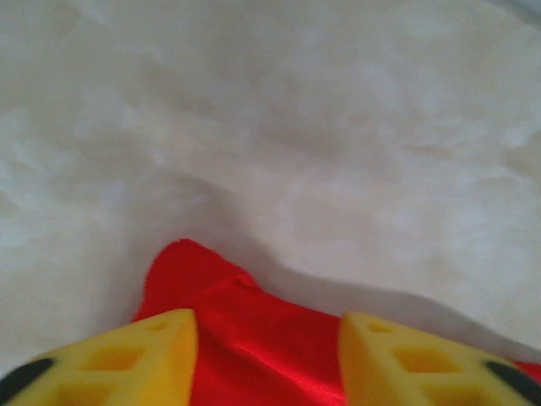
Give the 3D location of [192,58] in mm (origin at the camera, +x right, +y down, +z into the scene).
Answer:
(-27, -55, 124)

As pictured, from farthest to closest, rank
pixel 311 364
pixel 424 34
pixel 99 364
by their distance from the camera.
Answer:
1. pixel 424 34
2. pixel 311 364
3. pixel 99 364

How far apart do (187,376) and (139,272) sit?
5.2 centimetres

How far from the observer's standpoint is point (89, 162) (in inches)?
4.76

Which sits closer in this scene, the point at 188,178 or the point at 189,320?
the point at 189,320

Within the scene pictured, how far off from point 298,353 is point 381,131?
0.094m

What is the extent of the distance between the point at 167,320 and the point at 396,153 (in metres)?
0.111

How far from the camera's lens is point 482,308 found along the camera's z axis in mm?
154

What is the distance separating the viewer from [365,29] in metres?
0.134

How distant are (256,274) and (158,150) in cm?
6.2

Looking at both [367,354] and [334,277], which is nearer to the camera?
[367,354]

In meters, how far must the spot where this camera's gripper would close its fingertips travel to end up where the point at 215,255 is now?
0.043

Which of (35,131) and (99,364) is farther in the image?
(35,131)

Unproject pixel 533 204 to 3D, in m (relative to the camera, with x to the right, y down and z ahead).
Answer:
(0.126, -0.001, 0.154)

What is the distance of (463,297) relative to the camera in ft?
0.498

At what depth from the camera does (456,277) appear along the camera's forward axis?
15.0cm

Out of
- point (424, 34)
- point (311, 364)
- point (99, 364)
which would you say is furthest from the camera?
point (424, 34)

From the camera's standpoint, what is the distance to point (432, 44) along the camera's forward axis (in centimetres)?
13.9

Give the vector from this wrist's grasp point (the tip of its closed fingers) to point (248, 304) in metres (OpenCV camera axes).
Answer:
(-0.007, 0.002, 0.030)

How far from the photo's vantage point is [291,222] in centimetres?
13.5

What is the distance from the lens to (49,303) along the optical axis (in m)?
0.123

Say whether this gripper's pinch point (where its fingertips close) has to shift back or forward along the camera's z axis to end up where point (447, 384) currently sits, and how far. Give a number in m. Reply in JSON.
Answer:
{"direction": "back", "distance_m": 0.035}

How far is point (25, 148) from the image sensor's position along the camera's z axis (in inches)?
4.61

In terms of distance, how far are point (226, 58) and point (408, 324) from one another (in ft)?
0.448

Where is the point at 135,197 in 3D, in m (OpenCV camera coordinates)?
(-0.049, -0.003, 0.125)

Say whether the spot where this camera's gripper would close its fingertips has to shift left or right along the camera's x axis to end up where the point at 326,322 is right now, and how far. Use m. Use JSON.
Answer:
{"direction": "right", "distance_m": 0.023}

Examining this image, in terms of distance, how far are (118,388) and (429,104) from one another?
0.485 ft
